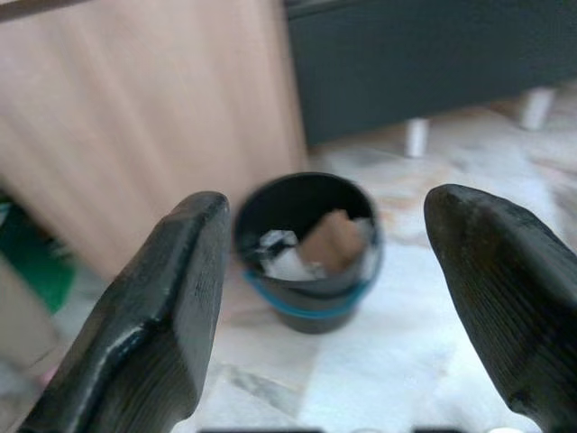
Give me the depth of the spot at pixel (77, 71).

54.6cm

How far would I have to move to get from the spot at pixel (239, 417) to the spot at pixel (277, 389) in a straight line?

9.3cm

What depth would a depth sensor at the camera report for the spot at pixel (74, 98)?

57.4cm

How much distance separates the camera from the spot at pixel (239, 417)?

73.4cm

